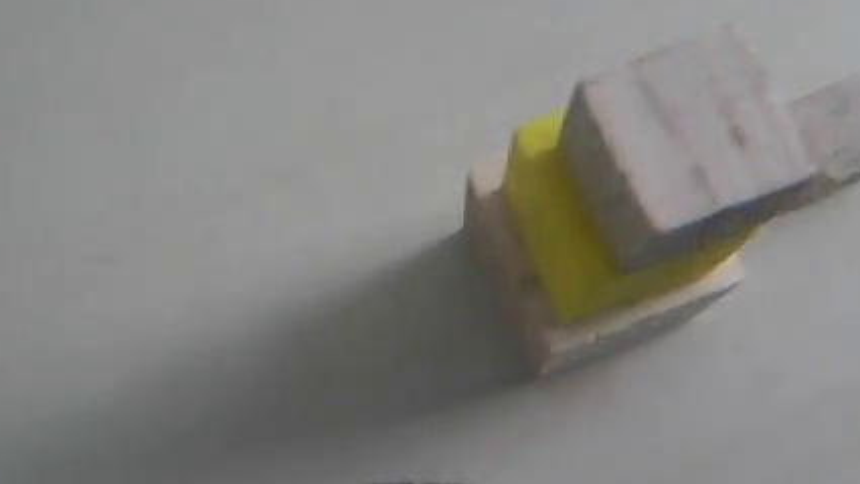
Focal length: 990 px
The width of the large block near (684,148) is 0.059 meters.
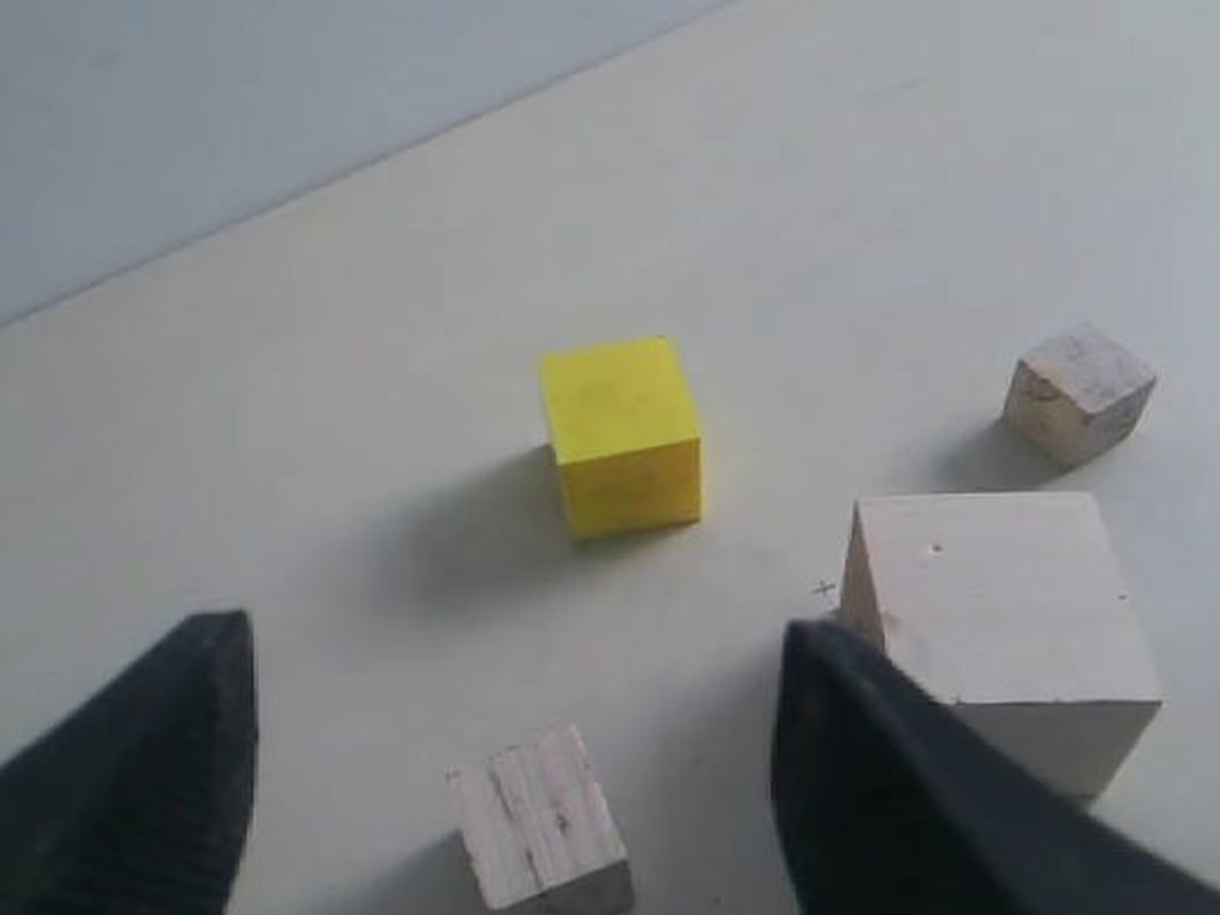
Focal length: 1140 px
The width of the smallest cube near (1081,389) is 0.056 meters.
